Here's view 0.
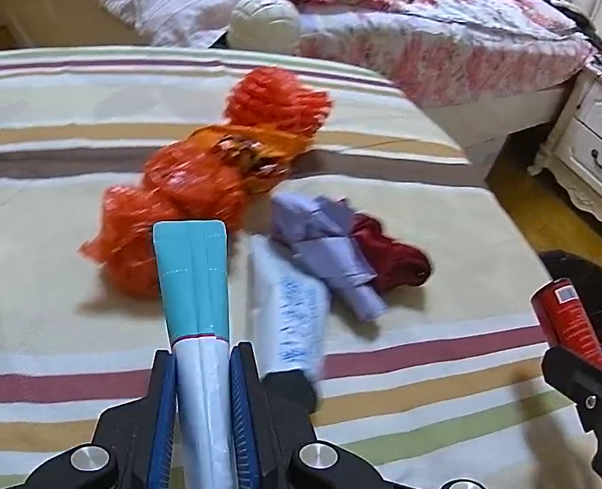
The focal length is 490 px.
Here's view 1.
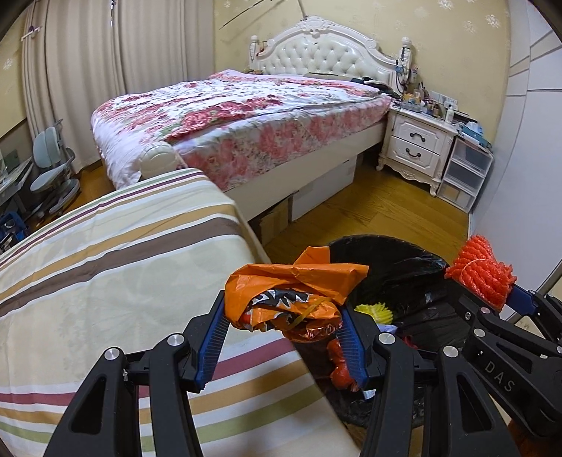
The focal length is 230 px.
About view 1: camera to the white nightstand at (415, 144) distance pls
roughly 1370 millimetres
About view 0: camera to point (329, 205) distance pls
roughly 226 millimetres
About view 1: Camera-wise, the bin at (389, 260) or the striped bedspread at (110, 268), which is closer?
the striped bedspread
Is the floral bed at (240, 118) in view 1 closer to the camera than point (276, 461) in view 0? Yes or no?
no
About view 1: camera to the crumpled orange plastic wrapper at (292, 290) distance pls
roughly 91 millimetres
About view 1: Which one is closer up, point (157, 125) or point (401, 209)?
point (157, 125)
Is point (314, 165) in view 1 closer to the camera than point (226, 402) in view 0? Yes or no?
no
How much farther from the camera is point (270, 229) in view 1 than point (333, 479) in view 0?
982 millimetres
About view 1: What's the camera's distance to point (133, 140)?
roughly 511 millimetres
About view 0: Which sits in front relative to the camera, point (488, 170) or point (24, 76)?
point (24, 76)
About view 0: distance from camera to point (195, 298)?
roughly 124 millimetres
